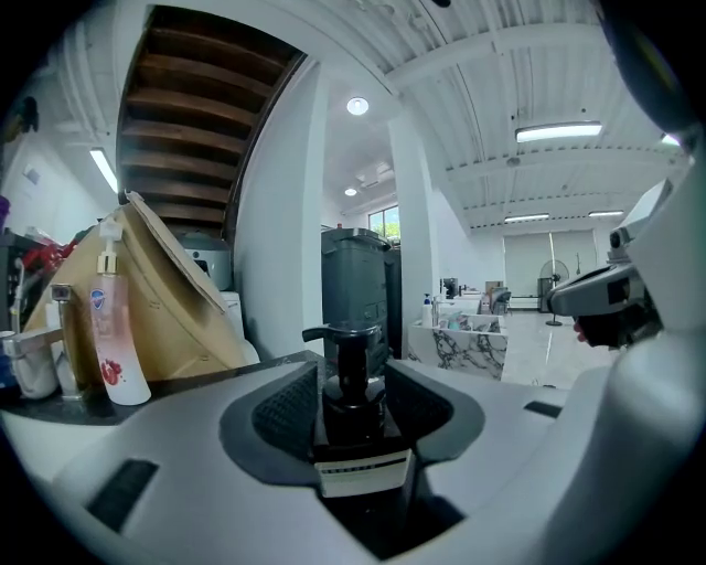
- Which sits closer to the camera, the spot at pixel (312, 172) or the spot at pixel (259, 244), in this frame?
- The spot at pixel (312, 172), by the look of it.
- The spot at pixel (368, 146) farther than the spot at pixel (247, 316) by? Roughly is fine.
- 1.8 metres, approximately.
- how far is it the spot at pixel (385, 254) to the spot at pixel (312, 172)
Roughly is fine.
- 0.9 metres or so.
- Next, the distance between the spot at pixel (387, 265) and the spot at pixel (247, 316). Roughly is fine.
- It's about 1.3 metres.
- the depth at the spot at pixel (385, 254)? Roughly is fine.
- Depth: 1.4 metres.
- How much is the distance from the spot at pixel (394, 260) to the spot at pixel (259, 244)? Roughly is fine.
- The distance is about 1.1 metres.
- What's the depth of the spot at pixel (394, 260) in this frame? Roughly is fine.
- It's roughly 1.4 metres from the lens.
- i need the depth for the spot at pixel (387, 265)
Roughly is fine.
- Around 1.5 metres.
